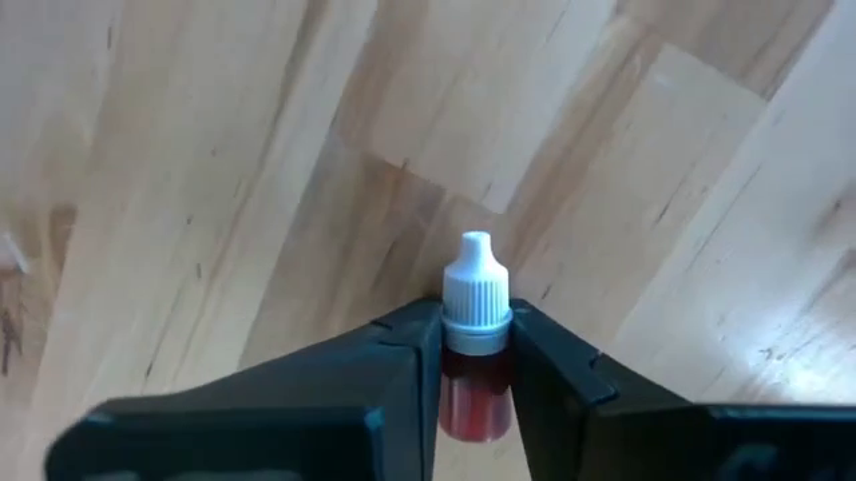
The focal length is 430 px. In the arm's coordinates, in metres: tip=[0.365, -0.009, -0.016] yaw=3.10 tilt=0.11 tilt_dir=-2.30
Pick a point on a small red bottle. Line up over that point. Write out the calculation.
Small red bottle: at (476, 350)
Going straight down, the gripper lands at: (478, 313)
Offset right in the image ≈ -0.004 m
Offset up in the image ≈ 0.002 m
Image right, in the arm's axes = (cos(yaw), sin(yaw)) = (cos(3.10), sin(3.10)) = (-0.999, 0.042)
Image up, in the arm's axes = (-sin(yaw), cos(yaw)) = (-0.042, -0.999)
Move = offset right × image right + offset up × image up = -0.004 × (-0.999, 0.042) + 0.002 × (-0.042, -0.999) = (0.004, -0.002) m
Target = tip + move = (0.365, -0.009) + (0.004, -0.002) = (0.369, -0.011) m
Distance to move = √(0.004² + (-0.002)²) = 0.004 m
Lined up before the move (within 0.02 m)? 0.004 < 0.02, so yes
